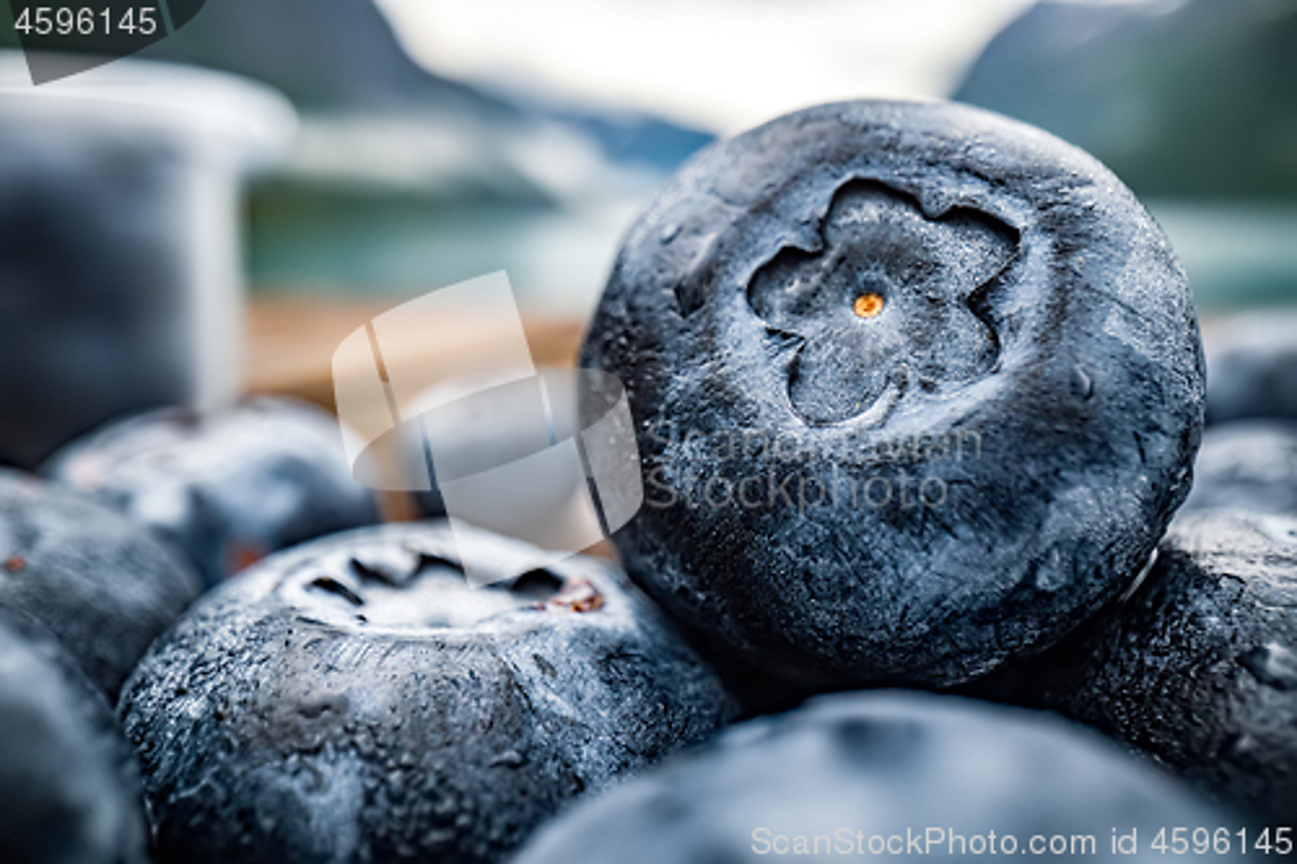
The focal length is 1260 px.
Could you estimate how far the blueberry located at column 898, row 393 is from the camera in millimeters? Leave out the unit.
31
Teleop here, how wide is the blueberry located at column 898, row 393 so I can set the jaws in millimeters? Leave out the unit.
16
